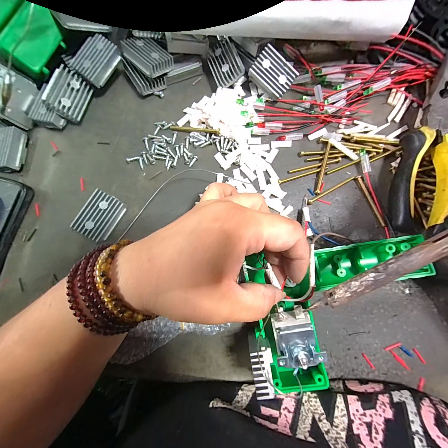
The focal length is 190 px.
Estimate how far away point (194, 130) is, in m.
0.208
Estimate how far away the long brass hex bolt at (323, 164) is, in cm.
20.3
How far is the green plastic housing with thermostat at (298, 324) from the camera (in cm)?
15.5
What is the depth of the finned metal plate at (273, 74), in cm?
20.7
